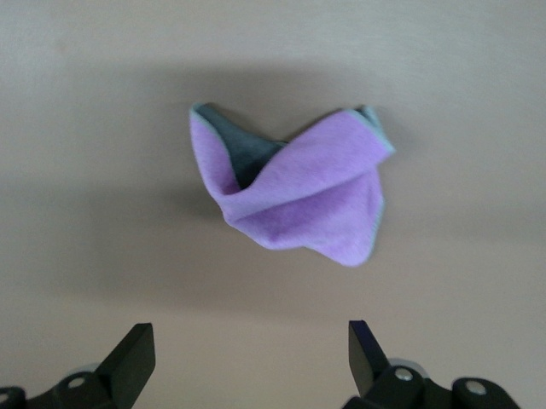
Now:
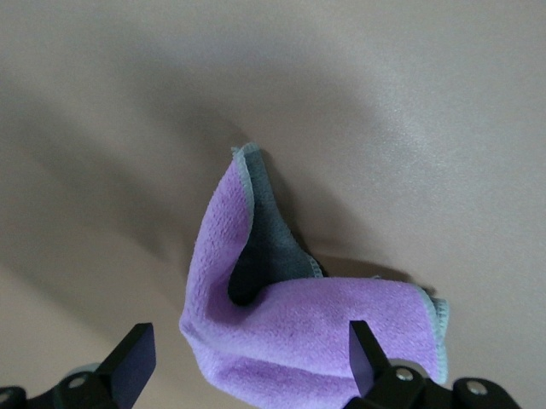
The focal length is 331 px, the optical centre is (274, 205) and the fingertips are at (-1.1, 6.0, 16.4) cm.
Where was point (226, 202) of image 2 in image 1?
[199, 138]
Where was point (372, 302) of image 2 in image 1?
[319, 135]
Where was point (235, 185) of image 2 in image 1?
[199, 127]
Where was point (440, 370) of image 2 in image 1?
[384, 143]
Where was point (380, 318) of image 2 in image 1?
[328, 140]
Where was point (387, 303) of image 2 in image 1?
[329, 130]
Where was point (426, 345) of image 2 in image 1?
[366, 135]
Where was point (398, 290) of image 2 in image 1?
[332, 119]
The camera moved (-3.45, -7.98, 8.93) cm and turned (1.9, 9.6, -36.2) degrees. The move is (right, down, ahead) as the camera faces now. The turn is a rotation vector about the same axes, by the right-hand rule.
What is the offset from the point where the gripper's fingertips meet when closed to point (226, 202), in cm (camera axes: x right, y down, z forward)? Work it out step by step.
Match in image 1: (199, 138)
Lens distortion: small
Corrected for the turn = (199, 138) rotated by (-1.9, -9.6, 36.2) degrees = (196, 97)
Disparity in y = 97 - 202 = -105 px
Pixels from centre = 97 - 205 = -108 px
Depth = (focal length * move down - pixels from centre * move ahead) / disparity = (331 * (-7.98) - (-108) * 8.93) / (-105) = (-2641.38 - (-964.44)) / (-105) = -1676.94 / (-105) = 16.0 cm
Right of the camera = (x - centre x) * depth / focal length = (226 - 274) * 16.0 / 331 = -2.3 cm
Down from the camera = (y - centre y) * depth / focal length = (202 - 205) * 16.0 / 331 = -0.1 cm
From the fingertips = (right, down, depth) - fingertips = (-2.3, -0.1, 16.0) - (-1.1, 6.0, 16.4) = (-1.2, -6.1, -0.4) cm
Between the fingers? no
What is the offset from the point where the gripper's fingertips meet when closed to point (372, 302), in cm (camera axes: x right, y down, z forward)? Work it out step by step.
Match in image 1: (319, 135)
Lens distortion: small
Corrected for the turn = (319, 135) rotated by (-1.9, -9.6, 36.2) degrees = (295, 169)
Disparity in y = 169 - 302 = -133 px
Pixels from centre = 169 - 205 = -36 px
Depth = (focal length * move down - pixels from centre * move ahead) / disparity = (331 * (-7.98) - (-36) * 8.93) / (-133) = (-2641.38 - (-321.48)) / (-133) = -2319.9 / (-133) = 17.4 cm
Right of the camera = (x - centre x) * depth / focal length = (372 - 274) * 17.4 / 331 = 5.2 cm
Down from the camera = (y - centre y) * depth / focal length = (302 - 205) * 17.4 / 331 = 5.1 cm
From the fingertips = (right, down, depth) - fingertips = (5.2, 5.1, 17.4) - (-1.1, 6.0, 16.4) = (6.3, -0.9, 1.0) cm
Between the fingers? no
